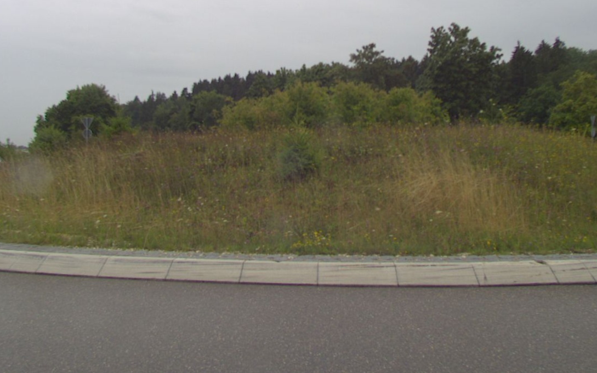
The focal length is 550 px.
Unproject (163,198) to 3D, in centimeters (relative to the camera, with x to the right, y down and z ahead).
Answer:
(-240, 19, 973)

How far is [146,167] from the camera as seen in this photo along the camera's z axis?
11.5 meters

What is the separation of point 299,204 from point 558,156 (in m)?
5.68

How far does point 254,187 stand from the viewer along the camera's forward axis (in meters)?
9.83

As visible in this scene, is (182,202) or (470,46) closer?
(182,202)

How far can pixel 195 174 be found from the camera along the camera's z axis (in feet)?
34.0

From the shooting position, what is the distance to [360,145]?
36.8 feet

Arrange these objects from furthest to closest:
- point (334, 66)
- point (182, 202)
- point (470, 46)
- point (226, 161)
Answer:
point (334, 66), point (470, 46), point (226, 161), point (182, 202)

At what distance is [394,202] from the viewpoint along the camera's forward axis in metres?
8.84

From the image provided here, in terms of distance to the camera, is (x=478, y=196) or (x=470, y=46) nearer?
(x=478, y=196)

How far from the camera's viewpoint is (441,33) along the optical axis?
46.8m

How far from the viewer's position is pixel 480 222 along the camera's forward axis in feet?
24.6

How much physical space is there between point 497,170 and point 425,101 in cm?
716

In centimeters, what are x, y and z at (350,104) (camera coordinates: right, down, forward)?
(145, -222, 1517)

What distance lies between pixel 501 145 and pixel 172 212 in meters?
7.35

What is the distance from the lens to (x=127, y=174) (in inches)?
425

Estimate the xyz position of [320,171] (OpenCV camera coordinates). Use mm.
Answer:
(416, -276, 10152)

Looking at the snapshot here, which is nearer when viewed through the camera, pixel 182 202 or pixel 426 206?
pixel 426 206

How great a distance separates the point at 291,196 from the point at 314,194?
0.40 m

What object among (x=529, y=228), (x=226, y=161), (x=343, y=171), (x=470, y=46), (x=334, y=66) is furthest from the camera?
(x=334, y=66)

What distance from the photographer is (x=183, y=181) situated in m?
10.5

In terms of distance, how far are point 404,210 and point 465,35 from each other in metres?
40.4

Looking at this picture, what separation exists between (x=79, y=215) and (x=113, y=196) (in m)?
0.62
